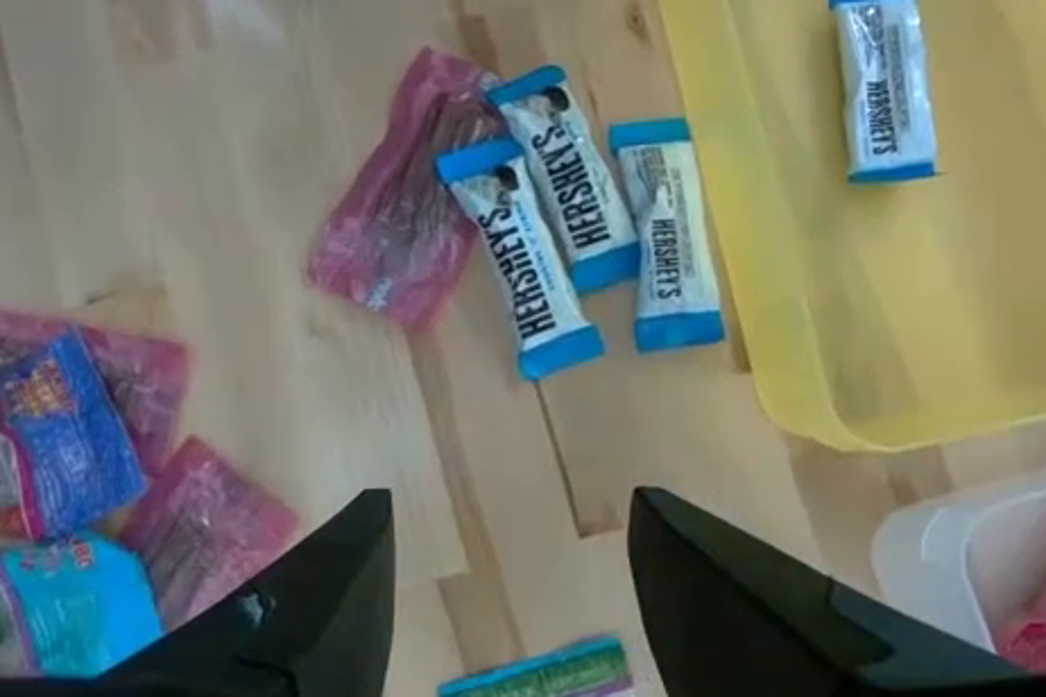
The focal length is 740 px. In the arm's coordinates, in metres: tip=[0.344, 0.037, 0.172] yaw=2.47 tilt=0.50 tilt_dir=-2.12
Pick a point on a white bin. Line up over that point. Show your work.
White bin: pixel (972, 528)
Where the gripper would land: (520, 516)
Gap right in the image ≈ 0.167 m
Gap up in the image ≈ -0.005 m
Image right, in the arm's axes = (cos(yaw), sin(yaw)) = (cos(2.47), sin(2.47)) = (-0.783, 0.622)
Image up, in the arm's axes = (-sin(yaw), cos(yaw)) = (-0.622, -0.783)
Move = gap right * image right + gap up * image up = 0.167 * (-0.783, 0.622) + (-0.005) * (-0.622, -0.783) = (-0.128, 0.108) m
New position = tip + move = (0.344, 0.037) + (-0.128, 0.108) = (0.216, 0.145) m
Length of the move = sqrt((-0.128)^2 + 0.108^2) = 0.167 m
Already lined up (within 0.02 m)? 0.167 >= 0.02, so no
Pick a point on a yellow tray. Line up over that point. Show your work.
Yellow tray: pixel (952, 315)
Where the gripper would land: (520, 516)
Gap right in the image ≈ 0.172 m
Gap up in the image ≈ 0.078 m
Image right, in the arm's axes = (cos(yaw), sin(yaw)) = (cos(2.47), sin(2.47)) = (-0.783, 0.622)
Image up, in the arm's axes = (-sin(yaw), cos(yaw)) = (-0.622, -0.783)
Move = gap right * image right + gap up * image up = 0.172 * (-0.783, 0.622) + 0.078 * (-0.622, -0.783) = (-0.183, 0.046) m
New position = tip + move = (0.344, 0.037) + (-0.183, 0.046) = (0.161, 0.083) m
Length of the move = sqrt((-0.183)^2 + 0.046^2) = 0.189 m
Already lined up (within 0.02 m)? 0.189 >= 0.02, so no
